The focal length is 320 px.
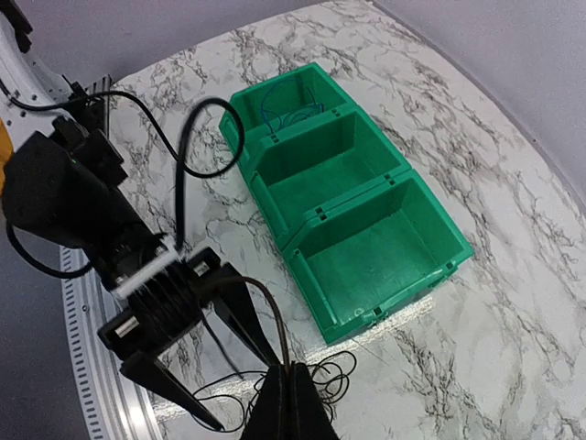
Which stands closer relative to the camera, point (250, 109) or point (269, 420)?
point (269, 420)

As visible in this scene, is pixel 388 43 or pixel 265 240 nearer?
pixel 265 240

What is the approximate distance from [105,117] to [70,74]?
23.9 centimetres

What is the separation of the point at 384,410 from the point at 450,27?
2.253ft

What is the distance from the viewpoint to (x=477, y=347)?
31.1 centimetres

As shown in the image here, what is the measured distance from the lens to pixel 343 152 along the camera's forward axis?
0.458 meters

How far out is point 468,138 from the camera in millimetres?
447

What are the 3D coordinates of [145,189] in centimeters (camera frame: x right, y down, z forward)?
(-23.3, -4.7, 48.8)

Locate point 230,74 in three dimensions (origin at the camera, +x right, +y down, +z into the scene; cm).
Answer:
(-11.3, -29.1, 59.5)

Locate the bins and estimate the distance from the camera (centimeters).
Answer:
(330,165), 45.3 centimeters

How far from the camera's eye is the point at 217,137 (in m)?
0.515

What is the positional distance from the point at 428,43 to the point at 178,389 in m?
0.742

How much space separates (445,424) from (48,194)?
16.75 inches

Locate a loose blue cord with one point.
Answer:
(291, 102)

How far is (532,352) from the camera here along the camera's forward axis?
291 millimetres

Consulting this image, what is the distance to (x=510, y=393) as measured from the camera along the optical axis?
275mm

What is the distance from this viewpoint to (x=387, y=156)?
1.221 feet

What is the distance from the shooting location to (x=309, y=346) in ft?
1.137

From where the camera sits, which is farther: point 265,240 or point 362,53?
point 362,53
